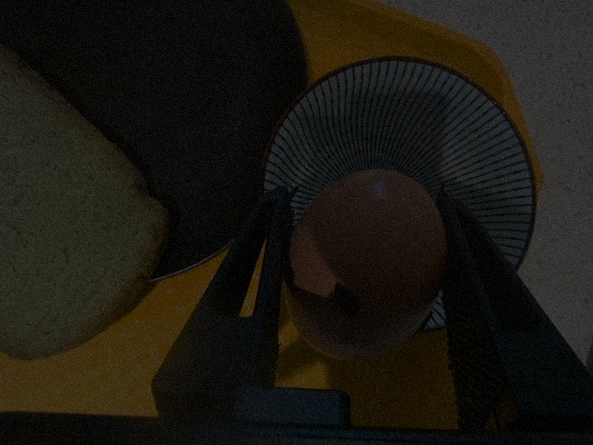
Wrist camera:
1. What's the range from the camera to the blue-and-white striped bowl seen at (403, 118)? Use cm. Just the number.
17
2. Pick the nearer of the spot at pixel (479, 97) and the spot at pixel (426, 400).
spot at pixel (479, 97)
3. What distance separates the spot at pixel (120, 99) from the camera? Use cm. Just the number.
20
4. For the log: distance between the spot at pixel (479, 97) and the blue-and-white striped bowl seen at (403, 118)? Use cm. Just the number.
3
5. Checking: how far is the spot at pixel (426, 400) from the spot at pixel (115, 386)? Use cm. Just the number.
15
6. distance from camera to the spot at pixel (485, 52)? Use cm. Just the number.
22
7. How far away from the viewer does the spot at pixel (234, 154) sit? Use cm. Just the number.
20
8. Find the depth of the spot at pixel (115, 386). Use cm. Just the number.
21
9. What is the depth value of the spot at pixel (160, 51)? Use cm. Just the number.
20
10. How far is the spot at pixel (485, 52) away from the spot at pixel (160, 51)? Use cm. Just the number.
18
